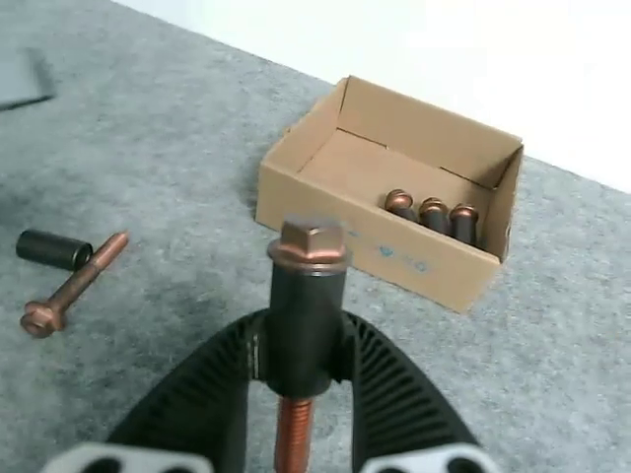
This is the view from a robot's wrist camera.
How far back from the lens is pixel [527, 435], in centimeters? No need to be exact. 23 cm, roughly.
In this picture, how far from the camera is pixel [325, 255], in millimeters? About 105 mm from the camera.
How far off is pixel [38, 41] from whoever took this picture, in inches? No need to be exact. Approximately 17 in.
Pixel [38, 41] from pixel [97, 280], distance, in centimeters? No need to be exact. I'd say 30 cm.
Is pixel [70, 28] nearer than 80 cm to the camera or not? yep
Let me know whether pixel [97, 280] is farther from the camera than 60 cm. nope
